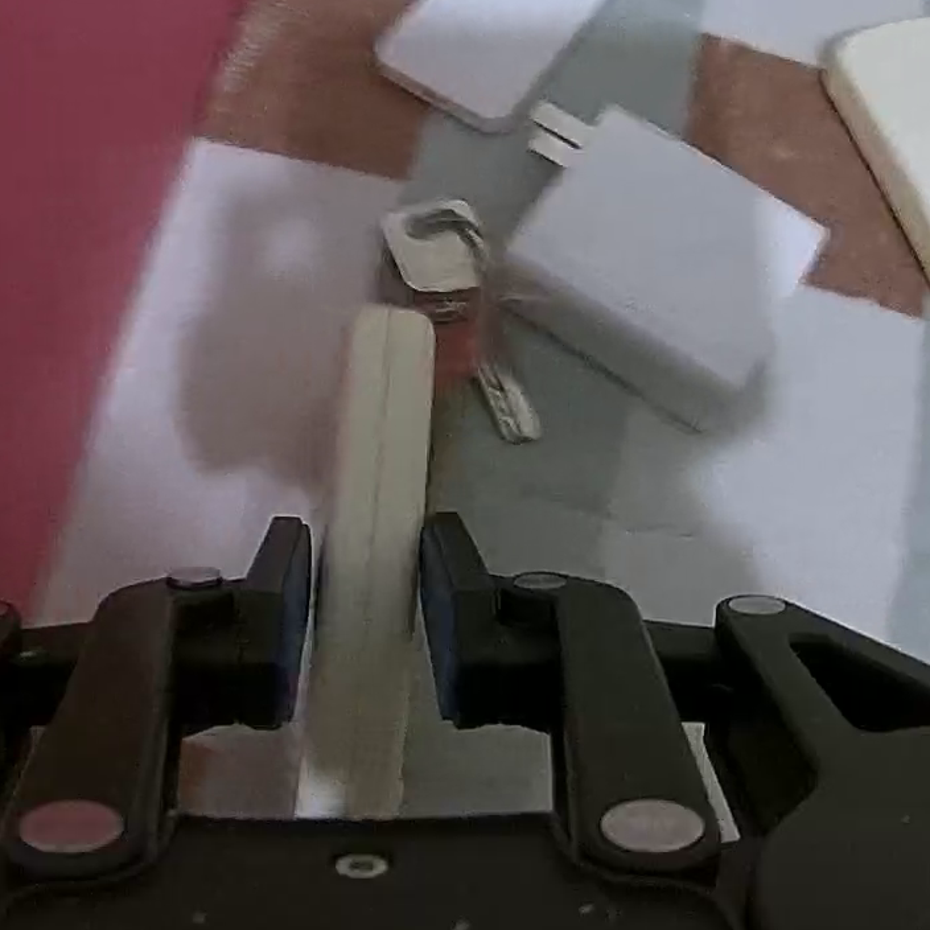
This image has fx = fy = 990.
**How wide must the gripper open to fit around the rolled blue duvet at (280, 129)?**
There isn't a rolled blue duvet in this view.

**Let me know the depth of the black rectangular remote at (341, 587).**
I don't see the black rectangular remote anywhere in the frame.

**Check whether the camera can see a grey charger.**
yes

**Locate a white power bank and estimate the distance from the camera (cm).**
(513, 7), 24.2 centimeters

